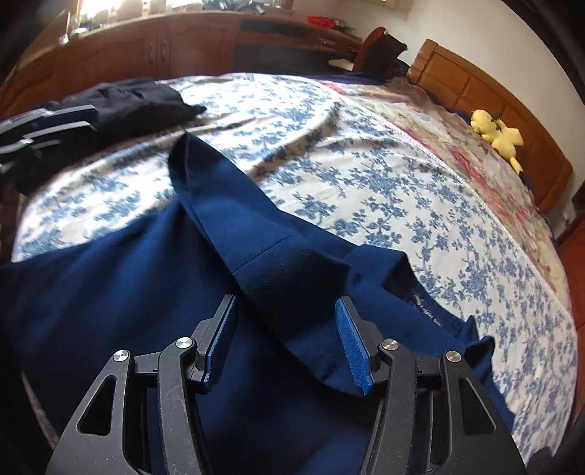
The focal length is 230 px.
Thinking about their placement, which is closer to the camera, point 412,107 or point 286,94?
point 286,94

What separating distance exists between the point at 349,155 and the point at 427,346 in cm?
31.3

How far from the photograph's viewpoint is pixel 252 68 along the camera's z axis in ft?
3.11

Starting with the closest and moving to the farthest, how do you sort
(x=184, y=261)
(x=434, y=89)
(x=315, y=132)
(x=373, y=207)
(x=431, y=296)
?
(x=184, y=261) → (x=431, y=296) → (x=373, y=207) → (x=315, y=132) → (x=434, y=89)

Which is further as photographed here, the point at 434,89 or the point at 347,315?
the point at 434,89

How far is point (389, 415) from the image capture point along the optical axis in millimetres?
41

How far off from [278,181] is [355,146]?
0.20 meters

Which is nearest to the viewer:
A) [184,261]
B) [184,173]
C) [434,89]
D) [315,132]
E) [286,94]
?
[184,261]

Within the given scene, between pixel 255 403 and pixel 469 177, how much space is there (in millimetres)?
787

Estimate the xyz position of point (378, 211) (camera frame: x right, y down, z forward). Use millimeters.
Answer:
(122, -40, 280)

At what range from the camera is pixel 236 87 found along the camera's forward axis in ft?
1.48

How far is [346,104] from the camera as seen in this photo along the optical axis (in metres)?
0.51

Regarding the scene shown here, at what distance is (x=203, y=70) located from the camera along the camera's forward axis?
770 mm

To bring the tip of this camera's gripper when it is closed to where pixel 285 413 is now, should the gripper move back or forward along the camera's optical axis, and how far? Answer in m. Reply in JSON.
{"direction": "back", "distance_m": 0.028}

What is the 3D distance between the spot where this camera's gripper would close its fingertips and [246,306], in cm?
2.6

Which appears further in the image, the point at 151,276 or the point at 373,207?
the point at 373,207

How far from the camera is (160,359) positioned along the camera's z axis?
6.1 cm

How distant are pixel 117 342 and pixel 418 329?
0.633ft

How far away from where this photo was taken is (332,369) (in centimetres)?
11.2

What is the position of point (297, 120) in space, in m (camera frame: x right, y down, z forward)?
(0.020, -0.227, 0.375)

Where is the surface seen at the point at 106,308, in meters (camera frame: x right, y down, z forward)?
(-0.108, 0.039, 0.098)

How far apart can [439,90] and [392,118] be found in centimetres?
108.8

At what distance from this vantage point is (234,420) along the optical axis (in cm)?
9.2

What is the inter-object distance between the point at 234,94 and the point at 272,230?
0.44m

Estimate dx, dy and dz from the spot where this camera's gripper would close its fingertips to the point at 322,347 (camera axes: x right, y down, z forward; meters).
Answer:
(0.020, 0.024, -0.011)

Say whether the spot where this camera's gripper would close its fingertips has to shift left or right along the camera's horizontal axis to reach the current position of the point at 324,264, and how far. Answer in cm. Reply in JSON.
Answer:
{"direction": "right", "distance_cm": 2.1}

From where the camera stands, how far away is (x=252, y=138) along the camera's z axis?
1.015ft
